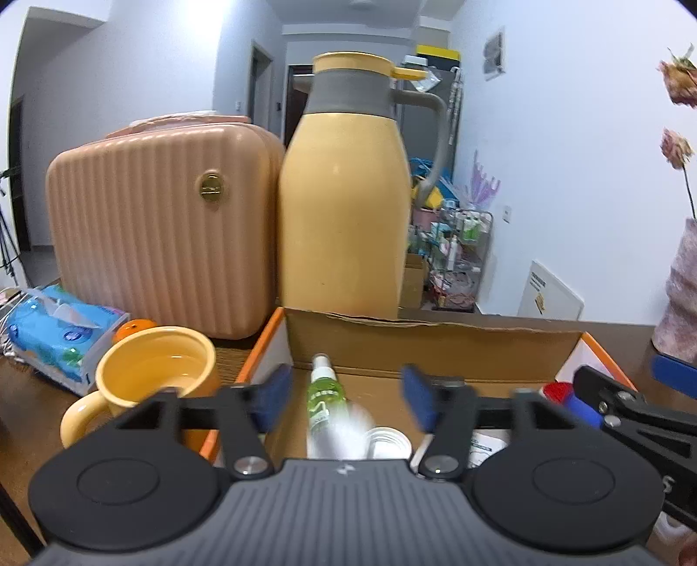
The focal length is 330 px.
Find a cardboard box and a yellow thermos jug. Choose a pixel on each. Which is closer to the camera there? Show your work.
Cardboard box: pixel (497, 360), depth ≈ 30.6 cm
Yellow thermos jug: pixel (344, 185), depth ≈ 27.6 cm
Comparison: 27.6 < 30.6
Closer to the camera: yellow thermos jug
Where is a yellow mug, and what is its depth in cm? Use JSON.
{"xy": [151, 360], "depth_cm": 23.1}
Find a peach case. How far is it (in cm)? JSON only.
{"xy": [139, 240], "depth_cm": 28.7}
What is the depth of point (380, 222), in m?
0.298
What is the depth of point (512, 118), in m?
1.446
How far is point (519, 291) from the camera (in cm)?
143.2
